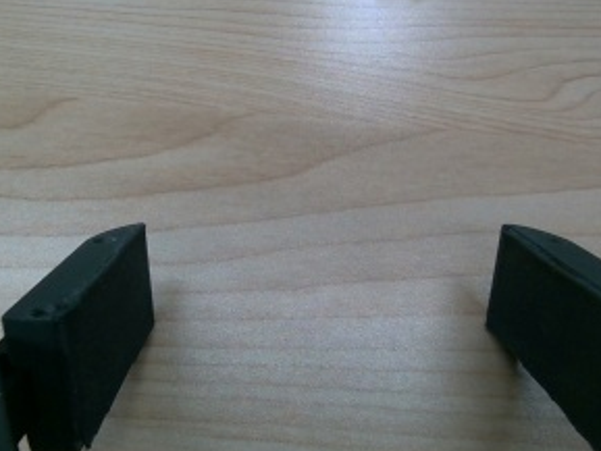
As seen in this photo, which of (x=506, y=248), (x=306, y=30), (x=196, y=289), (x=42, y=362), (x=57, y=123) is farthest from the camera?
(x=306, y=30)

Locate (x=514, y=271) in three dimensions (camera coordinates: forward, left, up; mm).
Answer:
(84, -39, -8)

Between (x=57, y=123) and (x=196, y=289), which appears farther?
(x=57, y=123)

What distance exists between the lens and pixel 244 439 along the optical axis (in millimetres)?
94

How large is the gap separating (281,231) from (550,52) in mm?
111

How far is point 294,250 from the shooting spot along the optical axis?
11.5 cm

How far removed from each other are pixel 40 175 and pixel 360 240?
0.089 meters

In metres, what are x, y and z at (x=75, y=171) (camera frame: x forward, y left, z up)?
(0.123, 0.063, 0.015)

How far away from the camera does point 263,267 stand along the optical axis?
0.112 m

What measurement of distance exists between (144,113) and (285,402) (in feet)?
0.301

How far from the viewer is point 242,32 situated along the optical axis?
0.498ft

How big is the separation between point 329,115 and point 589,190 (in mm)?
75

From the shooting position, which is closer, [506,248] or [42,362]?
[42,362]

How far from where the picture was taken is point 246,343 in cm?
10.3

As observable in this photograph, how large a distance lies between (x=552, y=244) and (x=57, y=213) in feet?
0.376

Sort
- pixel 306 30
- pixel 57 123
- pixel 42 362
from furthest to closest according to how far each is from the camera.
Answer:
pixel 306 30 → pixel 57 123 → pixel 42 362

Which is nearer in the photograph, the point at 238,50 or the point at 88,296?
the point at 88,296

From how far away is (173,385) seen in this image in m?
0.098

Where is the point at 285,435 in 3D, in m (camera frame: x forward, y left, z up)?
(0.094, 0.003, -0.044)

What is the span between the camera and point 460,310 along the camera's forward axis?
0.109 meters

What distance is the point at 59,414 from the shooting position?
0.063 m

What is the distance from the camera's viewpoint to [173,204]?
0.120 meters

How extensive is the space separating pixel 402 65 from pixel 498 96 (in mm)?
31
